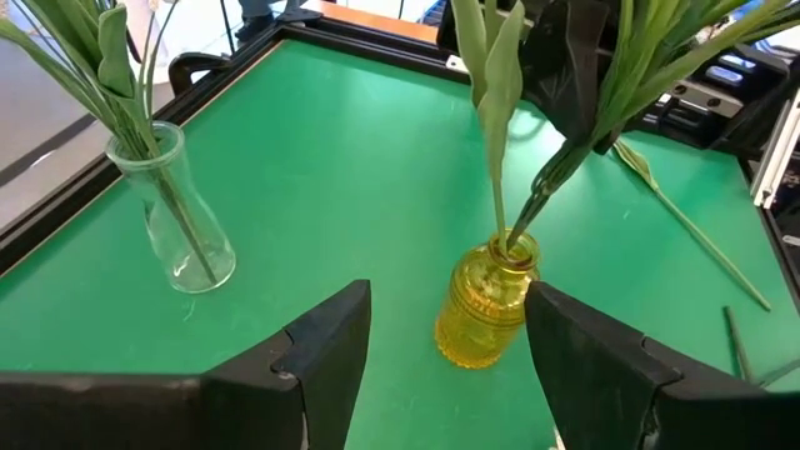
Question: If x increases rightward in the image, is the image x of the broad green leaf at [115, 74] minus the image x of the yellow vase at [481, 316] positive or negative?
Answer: negative

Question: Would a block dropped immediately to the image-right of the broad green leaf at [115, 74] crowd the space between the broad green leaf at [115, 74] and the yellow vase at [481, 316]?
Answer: yes

